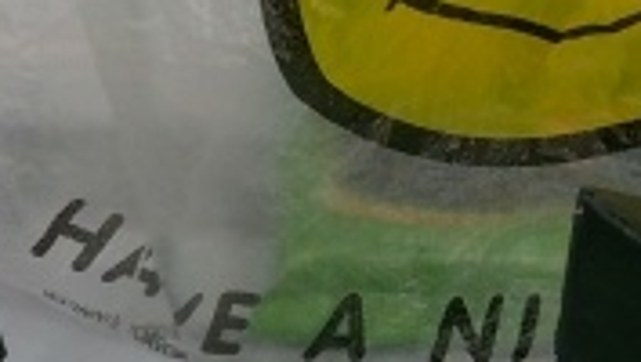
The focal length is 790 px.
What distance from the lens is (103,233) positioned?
16.4 centimetres

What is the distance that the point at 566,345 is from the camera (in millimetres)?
110

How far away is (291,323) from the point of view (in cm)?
17.1

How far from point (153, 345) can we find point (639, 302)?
108mm

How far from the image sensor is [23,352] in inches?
6.47

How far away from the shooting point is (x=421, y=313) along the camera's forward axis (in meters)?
0.17

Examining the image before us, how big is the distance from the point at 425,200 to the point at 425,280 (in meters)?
0.02

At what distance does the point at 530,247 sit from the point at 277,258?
0.05m

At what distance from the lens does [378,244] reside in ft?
0.56

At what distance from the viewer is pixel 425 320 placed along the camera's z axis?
174mm

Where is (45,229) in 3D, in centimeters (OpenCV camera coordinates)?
(-5.9, 1.1, 16.3)

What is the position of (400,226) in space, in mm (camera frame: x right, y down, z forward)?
(16, 10, 170)

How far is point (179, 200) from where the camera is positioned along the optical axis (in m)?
0.17

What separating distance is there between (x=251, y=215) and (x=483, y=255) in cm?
5.0

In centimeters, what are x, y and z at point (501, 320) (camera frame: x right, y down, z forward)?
(3.8, 3.0, 17.6)

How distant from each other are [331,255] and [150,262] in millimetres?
39

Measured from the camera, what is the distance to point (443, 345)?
177mm
